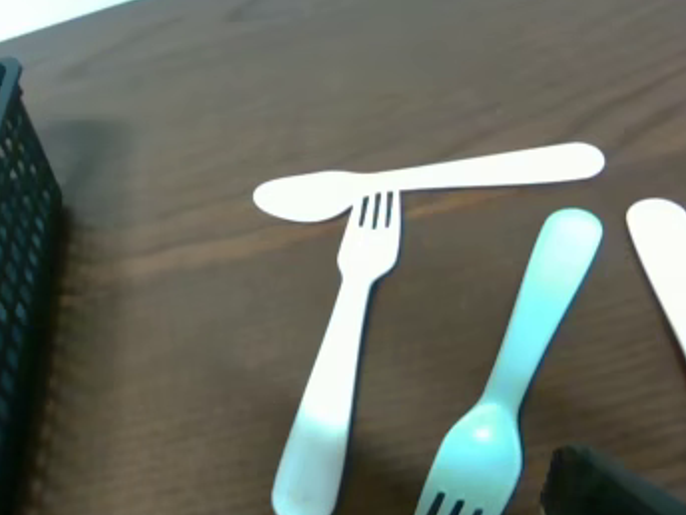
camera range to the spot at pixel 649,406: 23.7 centimetres.
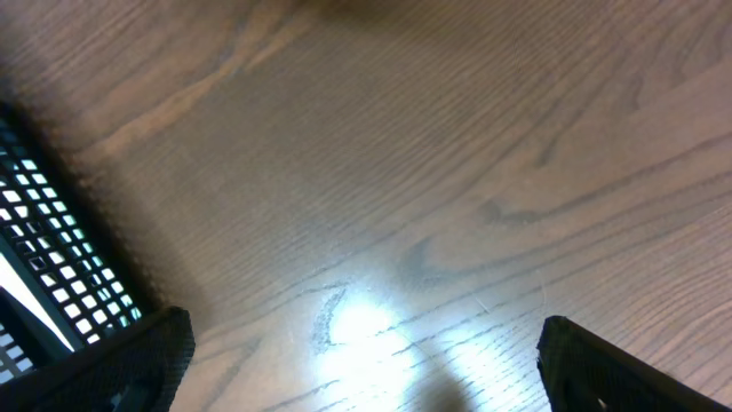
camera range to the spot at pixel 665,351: 29.6 centimetres.
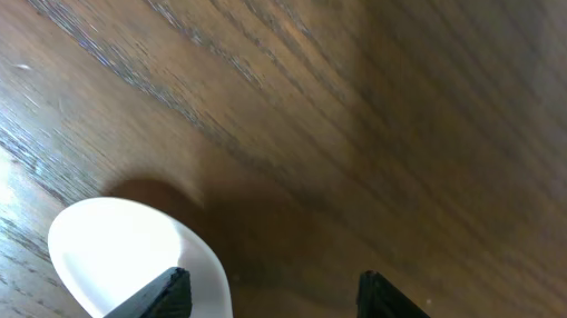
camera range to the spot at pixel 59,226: 9.0 centimetres.
